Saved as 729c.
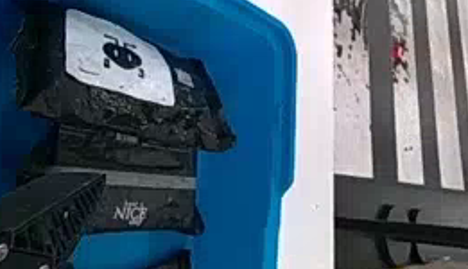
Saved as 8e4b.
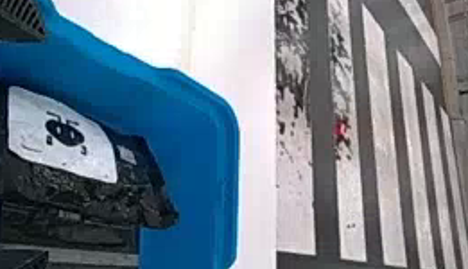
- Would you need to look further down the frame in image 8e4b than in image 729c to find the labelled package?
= yes
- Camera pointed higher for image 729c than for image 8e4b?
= no
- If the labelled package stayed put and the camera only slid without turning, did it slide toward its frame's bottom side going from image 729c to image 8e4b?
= no
